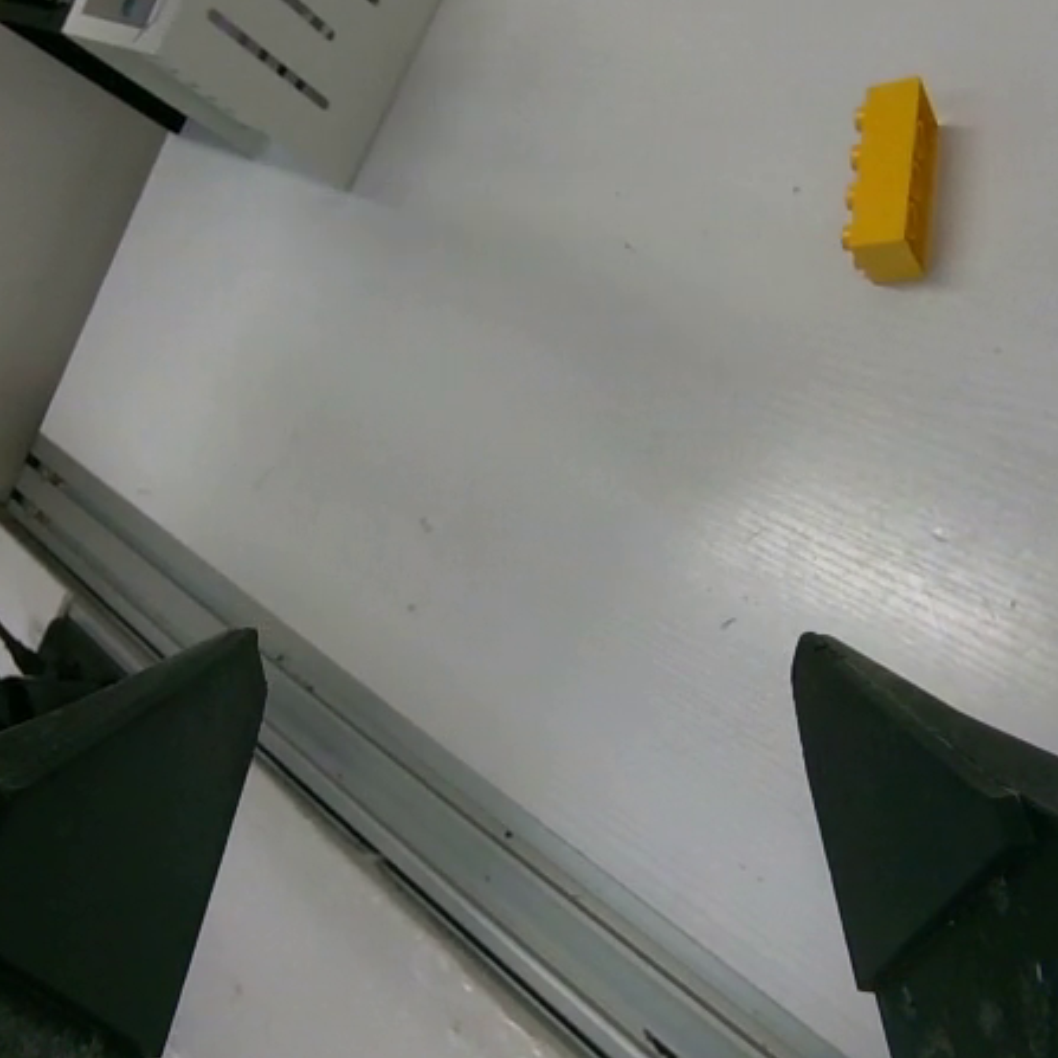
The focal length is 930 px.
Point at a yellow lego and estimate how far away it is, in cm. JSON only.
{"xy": [895, 162], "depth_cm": 32.3}
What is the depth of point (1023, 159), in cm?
33.0
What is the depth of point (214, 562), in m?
0.53
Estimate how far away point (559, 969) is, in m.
0.37
